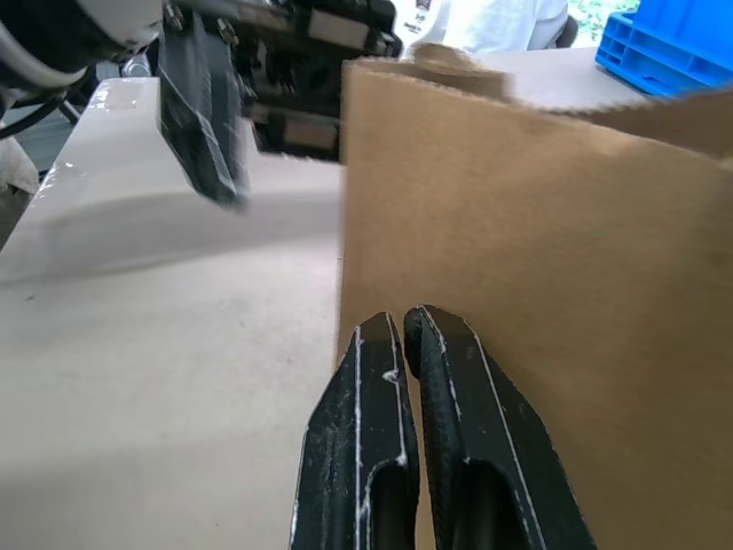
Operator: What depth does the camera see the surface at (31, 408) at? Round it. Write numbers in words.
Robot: Eight inches.
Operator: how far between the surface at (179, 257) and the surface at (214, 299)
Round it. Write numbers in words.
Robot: Two inches.
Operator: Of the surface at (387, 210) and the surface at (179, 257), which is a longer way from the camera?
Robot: The surface at (179, 257).
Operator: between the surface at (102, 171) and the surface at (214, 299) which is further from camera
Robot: The surface at (102, 171).
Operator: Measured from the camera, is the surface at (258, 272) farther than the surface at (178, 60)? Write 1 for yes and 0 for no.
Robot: 1
